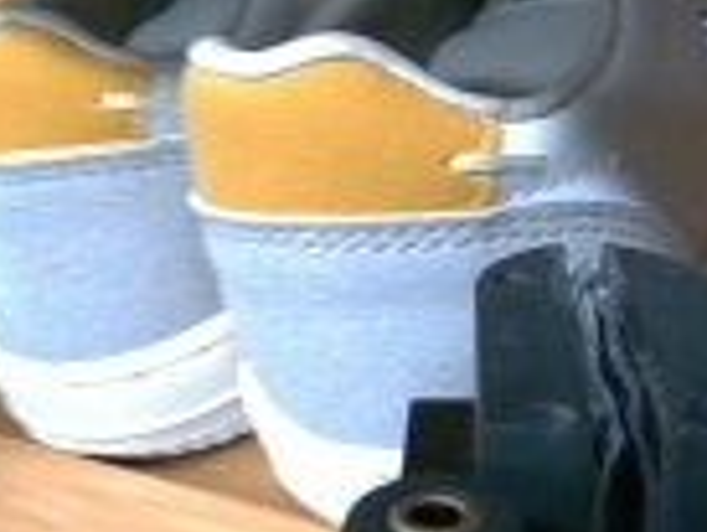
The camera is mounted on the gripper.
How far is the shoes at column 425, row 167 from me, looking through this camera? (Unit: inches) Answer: Roughly 4.8 in
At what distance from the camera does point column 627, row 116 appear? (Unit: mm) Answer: Roughly 125 mm
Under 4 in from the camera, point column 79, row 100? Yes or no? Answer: No
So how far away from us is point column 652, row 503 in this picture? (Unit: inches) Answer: Roughly 2.9 in
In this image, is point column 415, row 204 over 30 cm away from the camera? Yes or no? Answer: No
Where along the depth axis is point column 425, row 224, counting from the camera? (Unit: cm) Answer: Roughly 12.4 cm
